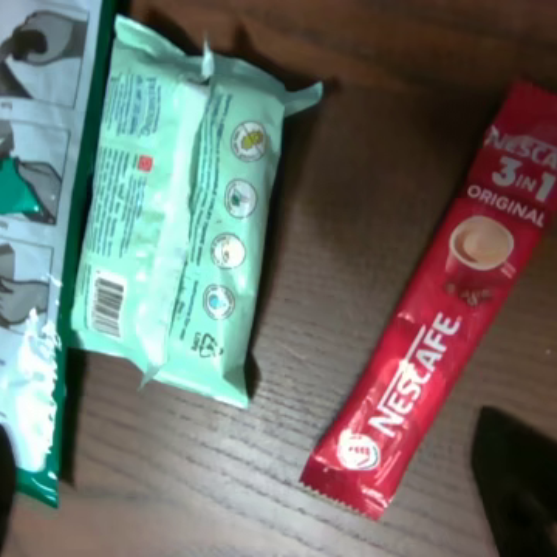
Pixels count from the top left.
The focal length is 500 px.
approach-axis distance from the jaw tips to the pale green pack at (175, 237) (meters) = 0.100
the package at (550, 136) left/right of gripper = right
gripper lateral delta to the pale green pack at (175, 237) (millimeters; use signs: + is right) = -20
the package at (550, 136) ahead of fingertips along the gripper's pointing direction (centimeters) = 8.6
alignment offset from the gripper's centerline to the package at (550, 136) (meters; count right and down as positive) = (0.097, -0.047)
